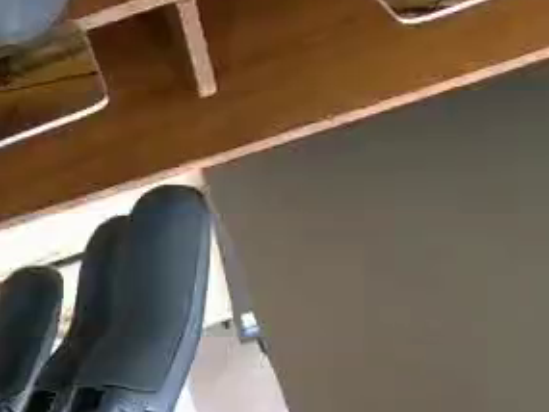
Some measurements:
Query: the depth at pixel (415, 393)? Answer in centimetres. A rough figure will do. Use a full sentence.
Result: The depth at pixel (415, 393) is 31 centimetres.
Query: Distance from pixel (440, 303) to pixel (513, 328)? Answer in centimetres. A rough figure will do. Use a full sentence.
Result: The actual distance between pixel (513, 328) and pixel (440, 303) is close to 3 centimetres.
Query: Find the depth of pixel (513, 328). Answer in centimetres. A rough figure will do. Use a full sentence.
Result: Along the camera's viewing axis, pixel (513, 328) is 33 centimetres out.
